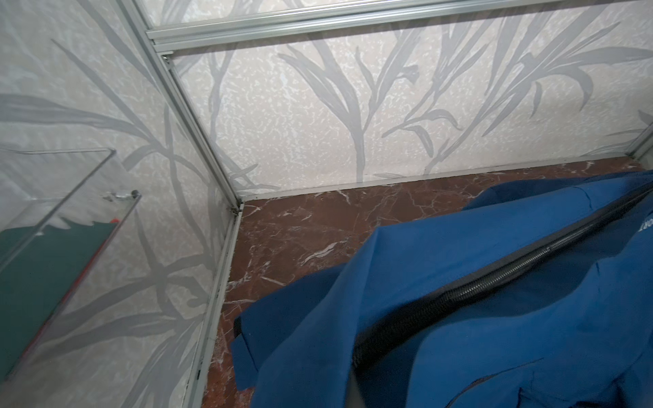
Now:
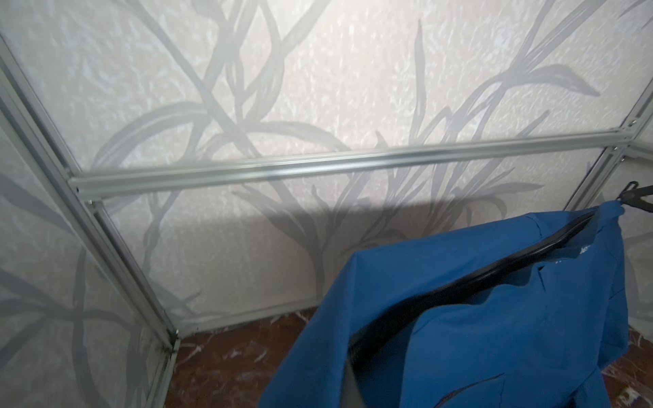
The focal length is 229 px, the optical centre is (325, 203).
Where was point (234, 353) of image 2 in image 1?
[285, 213]
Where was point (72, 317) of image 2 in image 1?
[167, 155]
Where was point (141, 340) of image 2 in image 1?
[216, 196]
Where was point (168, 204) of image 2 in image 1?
[225, 67]
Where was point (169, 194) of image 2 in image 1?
[224, 55]
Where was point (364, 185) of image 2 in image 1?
[413, 48]
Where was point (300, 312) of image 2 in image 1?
[341, 191]
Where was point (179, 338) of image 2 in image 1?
[243, 202]
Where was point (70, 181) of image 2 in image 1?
[147, 33]
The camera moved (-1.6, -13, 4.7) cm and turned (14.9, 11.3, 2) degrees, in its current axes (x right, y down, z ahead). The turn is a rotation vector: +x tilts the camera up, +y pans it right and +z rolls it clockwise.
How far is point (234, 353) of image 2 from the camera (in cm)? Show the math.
Match in image 1: (285, 213)
Lens distortion: small, but non-square pixels can throw off triangulation
Depth by eye ≈ 52.3 cm
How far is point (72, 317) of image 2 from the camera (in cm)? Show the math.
Match in image 1: (167, 155)
Lens distortion: small, but non-square pixels can throw off triangulation
Depth by eye ≈ 35.2 cm
